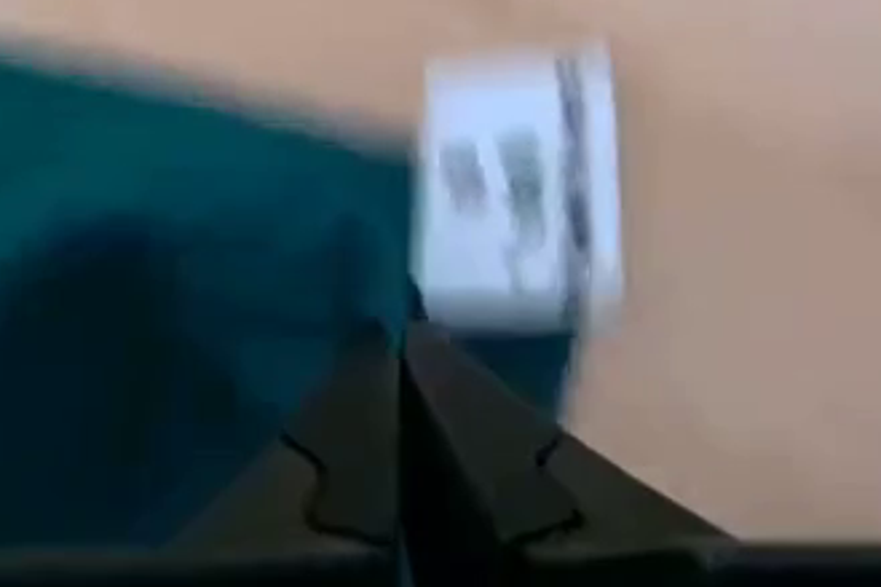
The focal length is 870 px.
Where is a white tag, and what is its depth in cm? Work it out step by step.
Position in the image: (520, 274)
Opposite edges: (508, 53), (520, 331)
Size in the image = √((520 − 508)² + (331 − 53)²) = 278 px
True size ≈ 5.5 cm
Distance from the camera = focal length × true size / size in the image = 870 × 5.5 / 278 = 17.2 cm
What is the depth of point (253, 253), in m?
0.169
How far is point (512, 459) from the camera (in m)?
0.071
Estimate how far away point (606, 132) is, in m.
0.164
